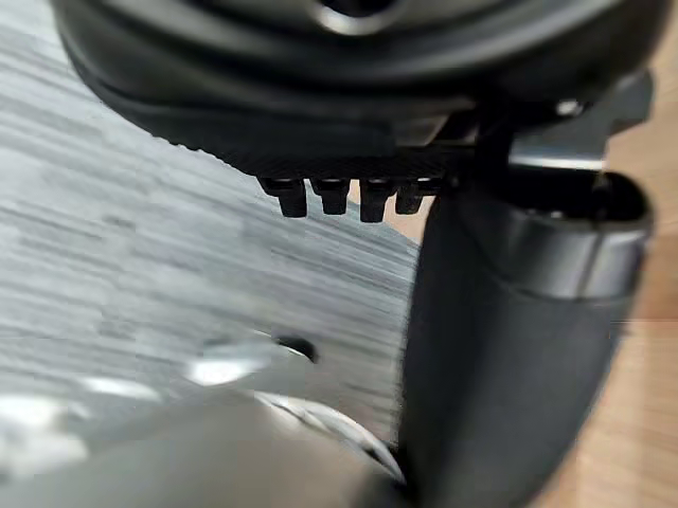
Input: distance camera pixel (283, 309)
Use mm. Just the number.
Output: 601
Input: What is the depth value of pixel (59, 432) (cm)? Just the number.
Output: 13.9
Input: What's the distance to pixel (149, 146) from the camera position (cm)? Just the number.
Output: 55.0
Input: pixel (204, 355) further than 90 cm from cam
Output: No
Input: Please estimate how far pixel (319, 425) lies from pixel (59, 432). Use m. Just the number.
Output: 0.131
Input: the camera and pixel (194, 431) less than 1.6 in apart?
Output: No
